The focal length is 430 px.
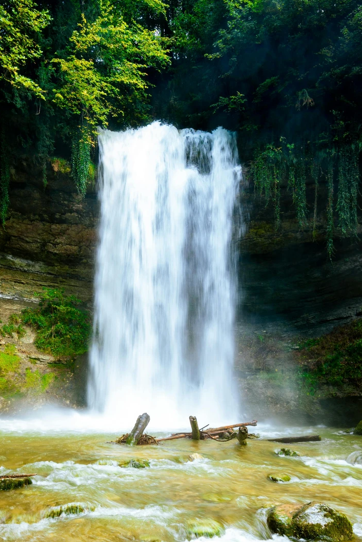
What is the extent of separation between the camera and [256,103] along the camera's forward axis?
631 inches

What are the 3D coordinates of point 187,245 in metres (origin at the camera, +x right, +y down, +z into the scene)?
(0.25, -0.56, 15.41)

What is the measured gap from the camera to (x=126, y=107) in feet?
57.3

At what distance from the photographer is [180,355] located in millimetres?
14633

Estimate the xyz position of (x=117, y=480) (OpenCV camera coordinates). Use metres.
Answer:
(-0.78, 2.60, 4.81)

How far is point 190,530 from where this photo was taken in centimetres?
323

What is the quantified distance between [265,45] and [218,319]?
8.38 meters

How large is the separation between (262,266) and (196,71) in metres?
8.09

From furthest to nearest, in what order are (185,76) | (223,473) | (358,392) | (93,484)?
(185,76) → (358,392) → (223,473) → (93,484)

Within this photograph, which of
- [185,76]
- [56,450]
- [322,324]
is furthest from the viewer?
[185,76]

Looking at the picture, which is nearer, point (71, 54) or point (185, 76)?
point (71, 54)

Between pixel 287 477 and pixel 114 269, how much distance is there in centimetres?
1096

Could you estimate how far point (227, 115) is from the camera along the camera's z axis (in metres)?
16.9

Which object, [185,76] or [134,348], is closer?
[134,348]

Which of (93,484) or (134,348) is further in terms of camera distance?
(134,348)

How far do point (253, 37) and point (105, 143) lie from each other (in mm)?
5447

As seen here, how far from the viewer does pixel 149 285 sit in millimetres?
15160

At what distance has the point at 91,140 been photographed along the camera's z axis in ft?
49.1

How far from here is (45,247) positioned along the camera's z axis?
14.8 m

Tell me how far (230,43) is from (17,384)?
41.0ft

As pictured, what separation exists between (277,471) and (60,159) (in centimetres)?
1233

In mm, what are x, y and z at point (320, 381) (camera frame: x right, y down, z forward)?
(4248, 3485, 12641)

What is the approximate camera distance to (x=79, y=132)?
597 inches
